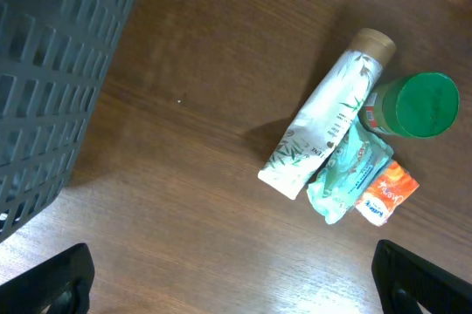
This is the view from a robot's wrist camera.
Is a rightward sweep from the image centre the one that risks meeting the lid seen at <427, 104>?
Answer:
yes
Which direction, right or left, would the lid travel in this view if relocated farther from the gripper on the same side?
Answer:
right
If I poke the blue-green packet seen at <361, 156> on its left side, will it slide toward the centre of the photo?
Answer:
no
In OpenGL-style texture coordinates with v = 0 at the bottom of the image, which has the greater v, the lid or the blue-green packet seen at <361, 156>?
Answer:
the lid
